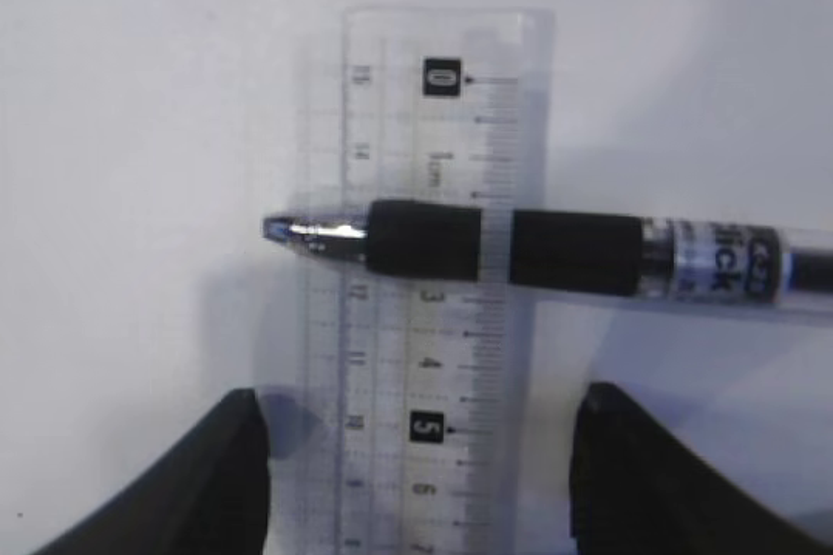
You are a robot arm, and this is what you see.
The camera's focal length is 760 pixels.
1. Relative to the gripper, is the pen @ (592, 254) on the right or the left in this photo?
right
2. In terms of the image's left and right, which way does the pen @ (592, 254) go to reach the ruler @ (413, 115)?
left
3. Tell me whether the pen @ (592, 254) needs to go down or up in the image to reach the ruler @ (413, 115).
up
